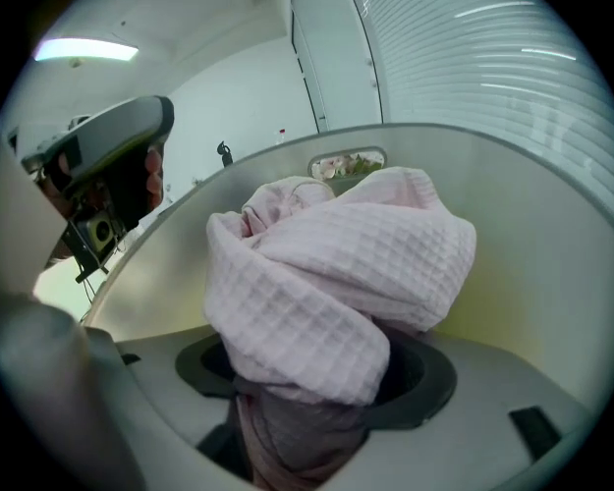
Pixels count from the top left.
Need depth of the spot at pixel 231,130 from the camera. Answer: 193 cm
what depth is the spot at pixel 187,143 at Answer: 192 cm
How far back from the lens is the spot at pixel 333,176? Answer: 31 cm
Work out how far the spot at pixel 258,134 is from the camera's viewpoint. Answer: 204 cm
Who is nearer to the camera, the spot at pixel 304,108 or the spot at pixel 184,160? Answer: the spot at pixel 304,108
Depth reading at the spot at pixel 208,135? Answer: 191 cm
